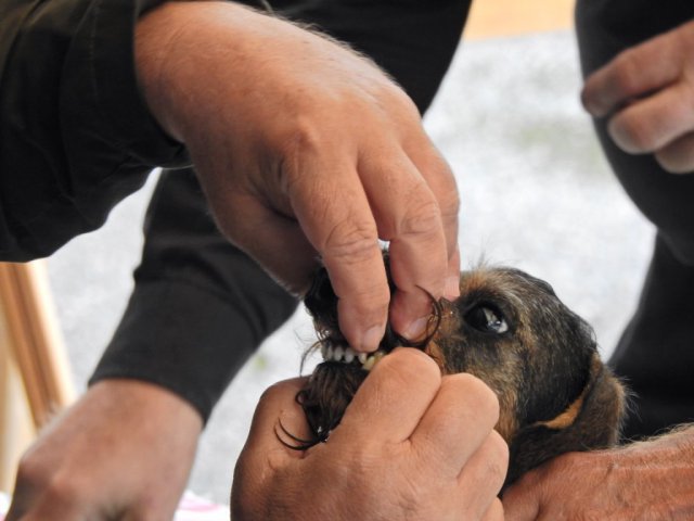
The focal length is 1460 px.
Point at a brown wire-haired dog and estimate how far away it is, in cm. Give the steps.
Location: (492, 353)
Endpoints: (320, 346), (616, 379)
Size in the image = √((616 − 320)² + (379 − 346)²) = 298 px
Physical size ≈ 14.5 cm
Depth = focal length × physical size / size in the image = 1460 × 14.5 / 298 = 71.0 cm
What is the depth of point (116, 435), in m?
0.801
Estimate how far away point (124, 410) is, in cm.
81.5
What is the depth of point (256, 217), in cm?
66.0
